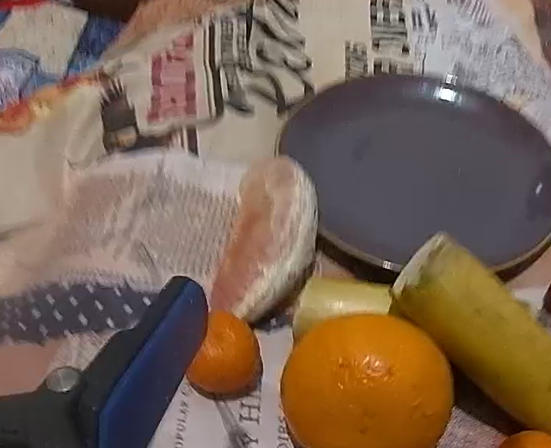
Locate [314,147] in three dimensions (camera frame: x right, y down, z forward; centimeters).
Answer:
(2.6, -5.1, 31.0)

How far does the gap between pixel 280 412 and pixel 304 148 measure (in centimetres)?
17.3

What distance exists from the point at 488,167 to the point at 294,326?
0.182 meters

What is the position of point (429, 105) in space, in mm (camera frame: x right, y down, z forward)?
(118, -91, 338)

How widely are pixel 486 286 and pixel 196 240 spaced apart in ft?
0.517

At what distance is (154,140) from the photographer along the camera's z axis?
1.020 feet

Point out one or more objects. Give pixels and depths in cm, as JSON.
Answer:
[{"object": "pomelo wedge", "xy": [277, 237], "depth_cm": 23.1}, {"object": "plate", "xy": [323, 146], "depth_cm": 31.2}]

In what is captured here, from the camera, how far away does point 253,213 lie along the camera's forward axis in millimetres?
246

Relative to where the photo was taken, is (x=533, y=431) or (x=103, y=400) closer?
(x=103, y=400)

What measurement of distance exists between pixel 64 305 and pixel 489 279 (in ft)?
0.678

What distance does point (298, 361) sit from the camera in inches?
6.62

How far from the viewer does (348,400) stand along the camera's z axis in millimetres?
152

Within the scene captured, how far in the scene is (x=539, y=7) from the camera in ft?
1.666

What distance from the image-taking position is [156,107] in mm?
353

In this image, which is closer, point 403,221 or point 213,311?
point 213,311

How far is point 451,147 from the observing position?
1.027 feet

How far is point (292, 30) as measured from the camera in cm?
46.2

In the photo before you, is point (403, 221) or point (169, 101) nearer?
point (403, 221)
